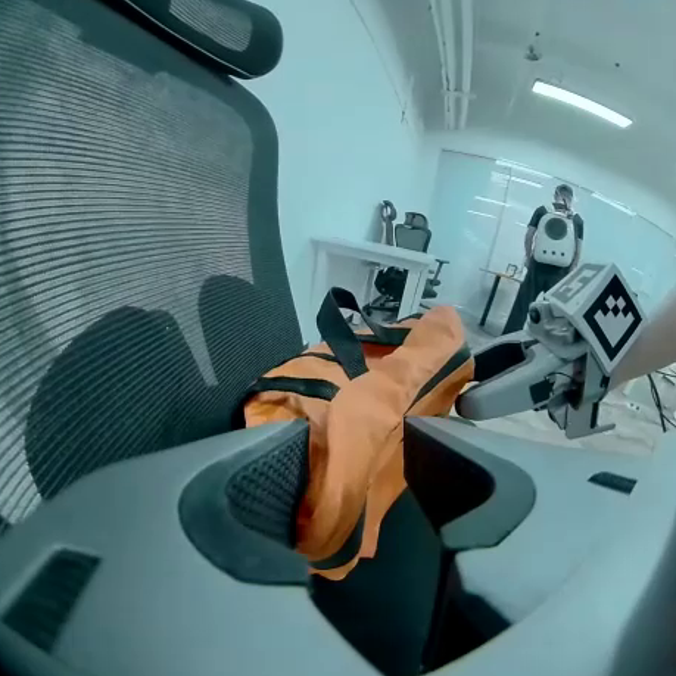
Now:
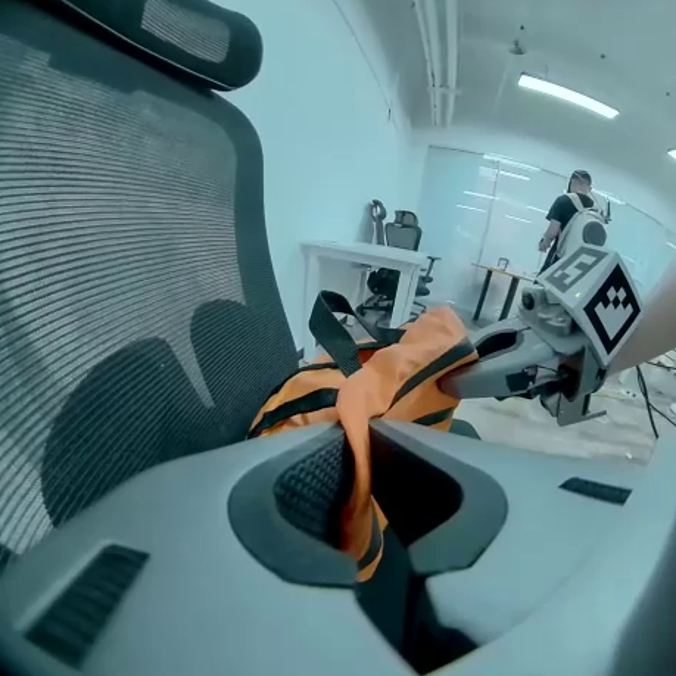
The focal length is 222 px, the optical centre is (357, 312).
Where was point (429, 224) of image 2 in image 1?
[439, 227]
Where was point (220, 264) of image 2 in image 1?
[231, 247]
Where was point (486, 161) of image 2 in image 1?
[498, 166]
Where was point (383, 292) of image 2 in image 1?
[390, 293]
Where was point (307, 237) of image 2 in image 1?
[317, 233]
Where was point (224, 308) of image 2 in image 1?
[233, 285]
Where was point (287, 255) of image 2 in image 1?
[298, 250]
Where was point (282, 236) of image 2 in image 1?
[292, 230]
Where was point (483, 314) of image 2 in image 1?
[490, 320]
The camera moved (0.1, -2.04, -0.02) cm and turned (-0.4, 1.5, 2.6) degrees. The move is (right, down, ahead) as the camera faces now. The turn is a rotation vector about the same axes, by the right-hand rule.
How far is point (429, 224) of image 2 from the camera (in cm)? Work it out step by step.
Match in image 1: (439, 227)
Lens distortion: small
Without the rotation = (439, 227) rotated by (0.4, -1.5, -2.6) degrees = (429, 223)
Parallax in y = 223 - 224 = -1 px, too small to triangulate
Estimated depth ≈ 335.9 cm
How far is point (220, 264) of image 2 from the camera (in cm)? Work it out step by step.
Match in image 1: (231, 247)
Lens distortion: too large to triangulate
Estimated depth ≈ 28.1 cm
